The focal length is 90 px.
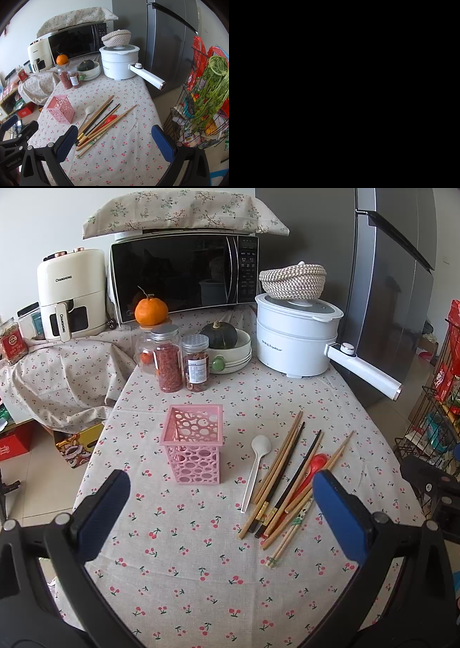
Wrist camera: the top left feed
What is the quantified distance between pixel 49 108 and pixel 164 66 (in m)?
0.744

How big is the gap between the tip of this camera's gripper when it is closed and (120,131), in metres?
0.182

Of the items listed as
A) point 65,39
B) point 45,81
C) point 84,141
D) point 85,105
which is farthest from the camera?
point 45,81

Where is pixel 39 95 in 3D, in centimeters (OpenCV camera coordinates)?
(-69.7, -4.5, 58.7)

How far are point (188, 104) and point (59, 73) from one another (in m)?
0.648

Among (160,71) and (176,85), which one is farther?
(176,85)

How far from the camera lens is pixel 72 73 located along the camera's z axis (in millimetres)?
412

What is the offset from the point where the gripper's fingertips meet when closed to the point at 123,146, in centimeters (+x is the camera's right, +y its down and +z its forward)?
(2.7, 10.9, 12.6)

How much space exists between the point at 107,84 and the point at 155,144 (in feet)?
1.287

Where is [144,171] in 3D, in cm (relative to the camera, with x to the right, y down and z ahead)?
(8.7, 20.8, 18.3)

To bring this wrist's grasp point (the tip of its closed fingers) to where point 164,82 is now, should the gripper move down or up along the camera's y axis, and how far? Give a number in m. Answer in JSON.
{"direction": "up", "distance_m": 0.113}

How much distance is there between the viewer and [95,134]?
0.283 meters

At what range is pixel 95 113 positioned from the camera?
352 mm

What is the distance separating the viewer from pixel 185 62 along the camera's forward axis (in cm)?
65.1

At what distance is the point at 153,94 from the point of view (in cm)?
76.3

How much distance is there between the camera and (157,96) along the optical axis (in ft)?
2.696

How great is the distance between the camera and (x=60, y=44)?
1.480ft

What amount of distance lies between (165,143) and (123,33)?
48.5cm

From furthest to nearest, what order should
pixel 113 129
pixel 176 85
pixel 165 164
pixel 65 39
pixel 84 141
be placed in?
1. pixel 176 85
2. pixel 65 39
3. pixel 113 129
4. pixel 84 141
5. pixel 165 164

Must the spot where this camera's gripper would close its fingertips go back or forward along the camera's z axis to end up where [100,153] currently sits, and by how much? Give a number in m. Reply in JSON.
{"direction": "forward", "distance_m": 0.112}

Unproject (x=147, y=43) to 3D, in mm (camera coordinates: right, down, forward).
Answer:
(210, -368, 453)

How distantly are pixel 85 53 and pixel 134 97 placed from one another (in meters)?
0.508

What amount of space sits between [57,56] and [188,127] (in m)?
0.793

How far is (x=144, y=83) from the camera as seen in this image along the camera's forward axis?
48.9 cm

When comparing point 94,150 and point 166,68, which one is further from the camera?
point 166,68

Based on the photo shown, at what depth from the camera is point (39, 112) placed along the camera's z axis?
2.369 ft

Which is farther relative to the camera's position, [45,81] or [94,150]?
[45,81]
